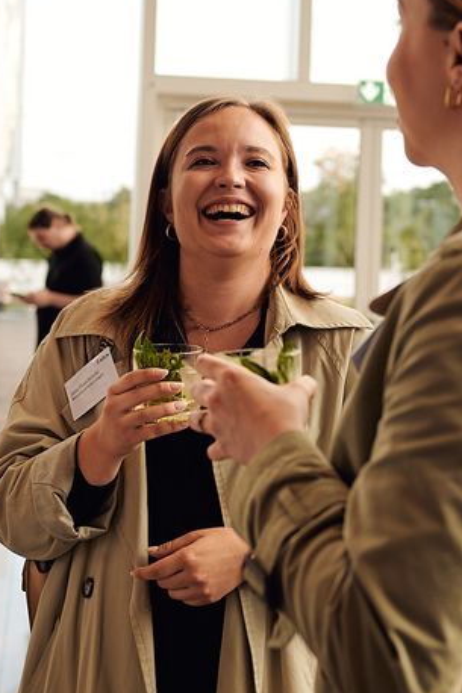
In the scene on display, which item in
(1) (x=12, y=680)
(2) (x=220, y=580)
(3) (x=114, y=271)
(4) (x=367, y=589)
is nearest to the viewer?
(4) (x=367, y=589)

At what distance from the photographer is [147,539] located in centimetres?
179

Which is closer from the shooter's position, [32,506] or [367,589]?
[367,589]

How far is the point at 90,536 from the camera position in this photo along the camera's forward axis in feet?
5.80

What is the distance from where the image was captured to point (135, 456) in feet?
5.97

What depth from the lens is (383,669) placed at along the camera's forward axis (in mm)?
892

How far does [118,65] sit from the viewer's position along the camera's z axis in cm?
810

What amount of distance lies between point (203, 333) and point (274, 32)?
22.5 feet

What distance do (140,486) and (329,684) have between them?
0.78 meters

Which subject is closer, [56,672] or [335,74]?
[56,672]

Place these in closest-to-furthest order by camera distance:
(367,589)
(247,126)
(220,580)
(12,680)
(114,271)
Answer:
1. (367,589)
2. (220,580)
3. (247,126)
4. (12,680)
5. (114,271)

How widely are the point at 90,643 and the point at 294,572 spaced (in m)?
0.88

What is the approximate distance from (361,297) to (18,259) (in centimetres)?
264

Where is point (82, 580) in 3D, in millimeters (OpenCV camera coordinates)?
(-245, 387, 1805)

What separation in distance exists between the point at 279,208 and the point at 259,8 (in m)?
6.82

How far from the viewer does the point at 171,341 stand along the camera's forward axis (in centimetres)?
199

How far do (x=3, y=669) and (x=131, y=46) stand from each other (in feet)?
17.2

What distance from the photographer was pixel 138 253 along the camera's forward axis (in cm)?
211

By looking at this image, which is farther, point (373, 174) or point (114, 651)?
point (373, 174)

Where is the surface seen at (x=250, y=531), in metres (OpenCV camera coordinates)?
(0.02, 0.17, 1.02)

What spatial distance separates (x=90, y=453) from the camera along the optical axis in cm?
172

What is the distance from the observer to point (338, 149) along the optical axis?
845 centimetres

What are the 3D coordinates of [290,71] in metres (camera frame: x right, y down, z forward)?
(0.45, -2.10, 8.35)
